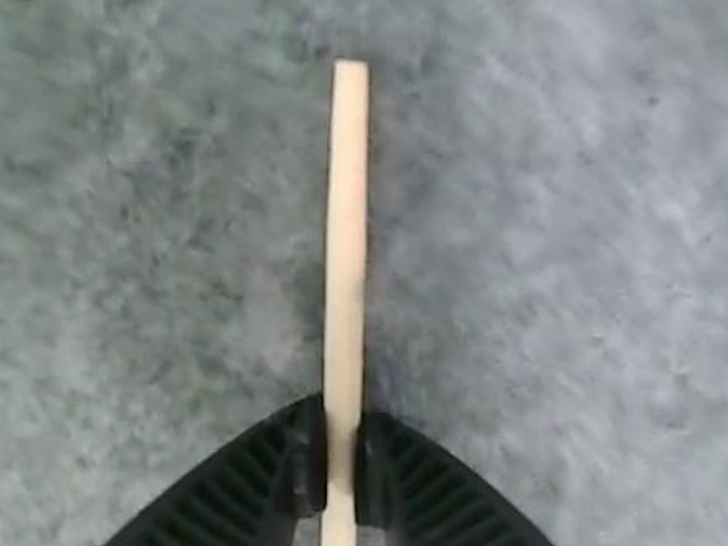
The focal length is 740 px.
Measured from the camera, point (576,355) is 11.3 centimetres away.
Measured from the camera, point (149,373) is 12.1 centimetres away.
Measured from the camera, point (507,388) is 11.5 centimetres away.
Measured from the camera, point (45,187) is 11.5 centimetres away.
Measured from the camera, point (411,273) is 11.3 centimetres away.
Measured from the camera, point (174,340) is 11.9 centimetres away.
